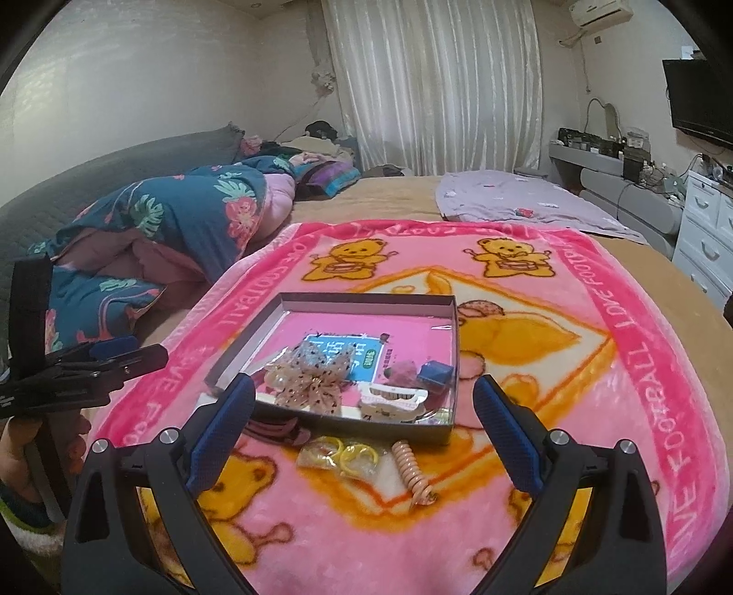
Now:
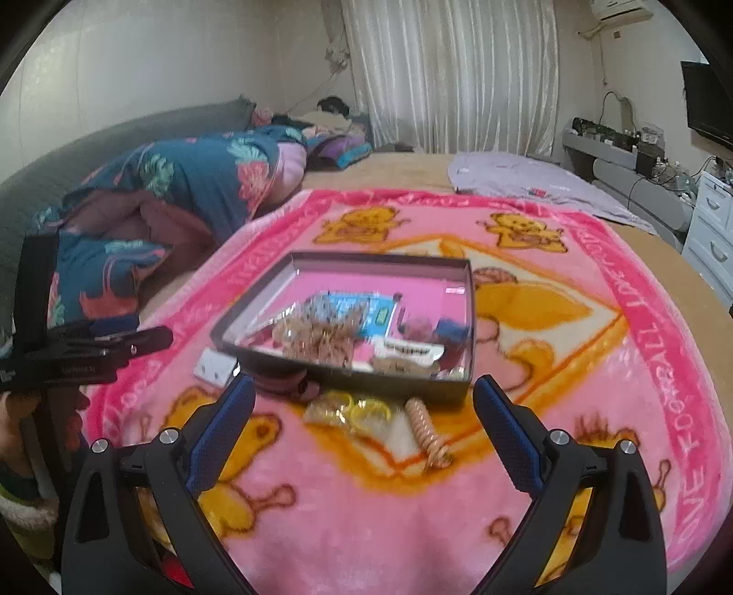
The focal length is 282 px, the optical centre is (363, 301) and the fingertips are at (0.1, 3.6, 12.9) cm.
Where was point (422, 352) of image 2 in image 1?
[407, 396]
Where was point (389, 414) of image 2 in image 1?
[376, 458]
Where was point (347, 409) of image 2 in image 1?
[337, 453]
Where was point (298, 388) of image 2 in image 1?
[291, 434]
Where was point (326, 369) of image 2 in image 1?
[316, 415]
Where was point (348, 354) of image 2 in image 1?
[337, 400]
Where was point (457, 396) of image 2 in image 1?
[441, 437]
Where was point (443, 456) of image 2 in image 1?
[427, 495]
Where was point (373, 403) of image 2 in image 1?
[361, 447]
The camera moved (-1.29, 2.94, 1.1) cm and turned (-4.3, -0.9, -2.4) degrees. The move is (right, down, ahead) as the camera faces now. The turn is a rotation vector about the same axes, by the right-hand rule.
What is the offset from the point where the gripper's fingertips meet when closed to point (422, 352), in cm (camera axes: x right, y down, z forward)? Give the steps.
In image 1: (407, 396)
Lens distortion: too large to triangulate
Depth ≈ 27.4 cm
Right of the camera ≈ 5.9 cm
Down from the camera ≈ 5.2 cm
Offset = (right, down, depth) - fingertips = (5.9, 5.2, 27.4) - (0.1, 3.6, 12.9) = (5.8, 1.6, 14.5) cm
Is that point where the fingertips would close? no
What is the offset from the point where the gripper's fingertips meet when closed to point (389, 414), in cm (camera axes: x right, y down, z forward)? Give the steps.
In image 1: (376, 458)
Lens distortion: too large to triangulate
Depth ≈ 23.7 cm
Right of the camera ≈ 2.3 cm
Down from the camera ≈ 10.2 cm
Offset = (right, down, depth) - fingertips = (2.3, 10.2, 23.7) - (0.1, 3.6, 12.9) = (2.2, 6.6, 10.8) cm
Is that point where the fingertips would close? no
